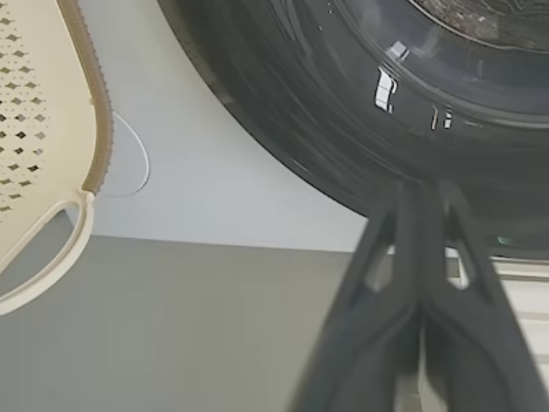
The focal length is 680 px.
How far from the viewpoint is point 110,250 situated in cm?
75.2

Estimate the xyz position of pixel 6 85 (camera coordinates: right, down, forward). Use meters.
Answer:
(-0.185, -0.086, 0.517)

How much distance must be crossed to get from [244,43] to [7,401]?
0.399m

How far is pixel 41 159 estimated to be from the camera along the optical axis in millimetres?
520

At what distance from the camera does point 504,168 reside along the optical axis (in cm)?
41.9

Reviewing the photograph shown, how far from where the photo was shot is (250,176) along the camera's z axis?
0.549 metres

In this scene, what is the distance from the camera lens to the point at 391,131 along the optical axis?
0.430 meters

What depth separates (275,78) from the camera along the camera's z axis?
0.414m

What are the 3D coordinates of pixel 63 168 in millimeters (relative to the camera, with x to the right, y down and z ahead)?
(-142, -28, 515)

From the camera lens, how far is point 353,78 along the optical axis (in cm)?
42.2

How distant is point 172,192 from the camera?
23.29 inches

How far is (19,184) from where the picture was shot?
0.513m

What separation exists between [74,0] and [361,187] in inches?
8.98

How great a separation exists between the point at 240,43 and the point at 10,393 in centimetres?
39.4

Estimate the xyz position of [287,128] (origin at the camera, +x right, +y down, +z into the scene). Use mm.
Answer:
(8, -48, 432)

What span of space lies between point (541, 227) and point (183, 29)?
0.255 metres

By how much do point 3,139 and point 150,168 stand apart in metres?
0.106
